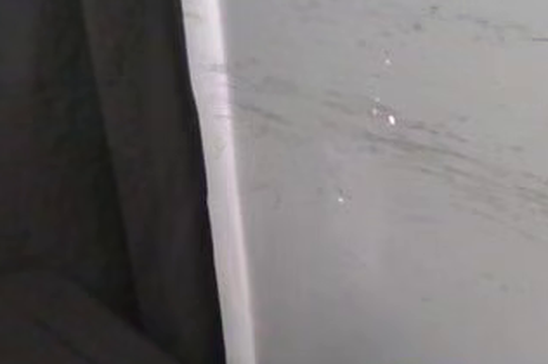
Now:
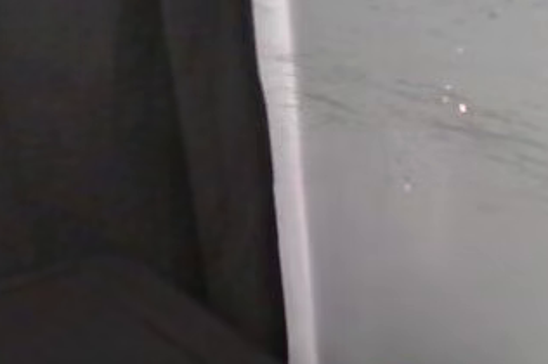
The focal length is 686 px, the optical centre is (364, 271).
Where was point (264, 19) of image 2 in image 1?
[195, 29]
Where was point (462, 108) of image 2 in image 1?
[391, 120]
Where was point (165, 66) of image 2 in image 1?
[89, 76]
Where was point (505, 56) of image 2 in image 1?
[432, 68]
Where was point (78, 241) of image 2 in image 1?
out of view
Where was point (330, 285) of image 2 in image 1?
[268, 299]
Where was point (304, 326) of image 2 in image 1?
[243, 341]
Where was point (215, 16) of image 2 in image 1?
[143, 25]
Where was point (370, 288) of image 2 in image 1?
[306, 302]
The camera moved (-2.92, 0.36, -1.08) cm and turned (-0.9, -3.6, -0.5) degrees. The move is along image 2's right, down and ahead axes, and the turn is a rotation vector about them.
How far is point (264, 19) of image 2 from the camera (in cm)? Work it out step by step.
Match in image 1: (195, 29)
Lens distortion: small
Corrected for the turn = (195, 29) rotated by (0.9, 3.6, 0.5) degrees = (241, 19)
Disparity in x = 241 - 264 = -23 px
Pixels from centre = 241 - 364 = -123 px
Depth = (focal length * move right - pixels from centre * move ahead) / disparity = (686 * (-2.92) - (-123) * (-1.08)) / (-23) = (-2003.12 - 132.84) / (-23) = -2135.96 / (-23) = 92.9 cm
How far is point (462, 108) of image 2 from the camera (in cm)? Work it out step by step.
Match in image 1: (391, 120)
Lens distortion: small
Corrected for the turn = (391, 120) rotated by (0.9, 3.6, 0.5) degrees = (436, 108)
Disparity in x = 436 - 462 = -26 px
Pixels from centre = 436 - 364 = 72 px
Depth = (focal length * move right - pixels from centre * move ahead) / disparity = (686 * (-2.92) - 72 * (-1.08)) / (-26) = (-2003.12 - (-77.76)) / (-26) = -1925.36 / (-26) = 74.1 cm
